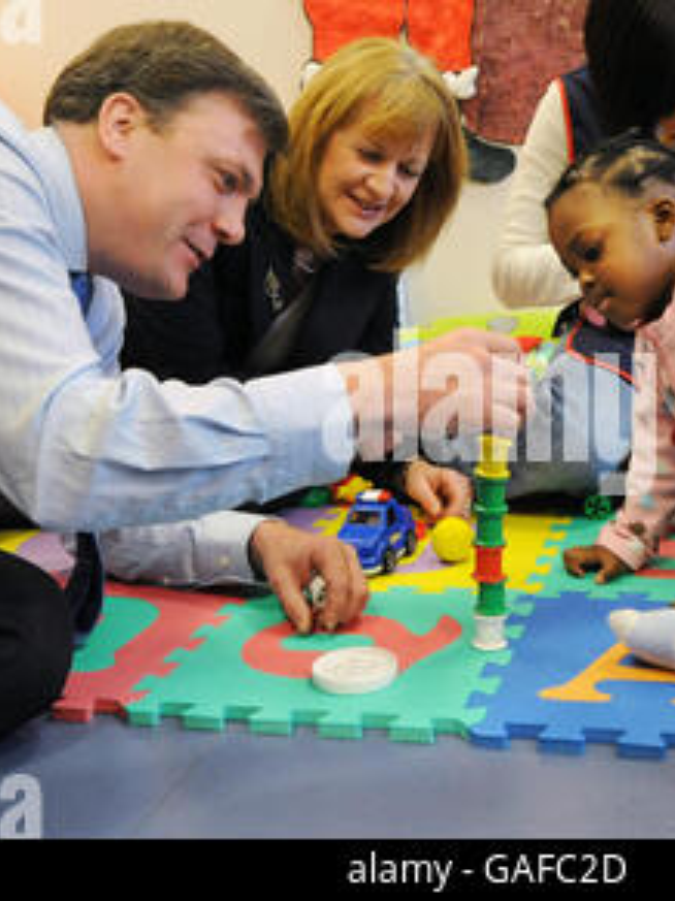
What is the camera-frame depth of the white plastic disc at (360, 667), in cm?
100.4
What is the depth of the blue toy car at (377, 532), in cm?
140.6
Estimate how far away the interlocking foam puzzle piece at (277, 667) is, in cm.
102.3
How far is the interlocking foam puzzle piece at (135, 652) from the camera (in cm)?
112.1
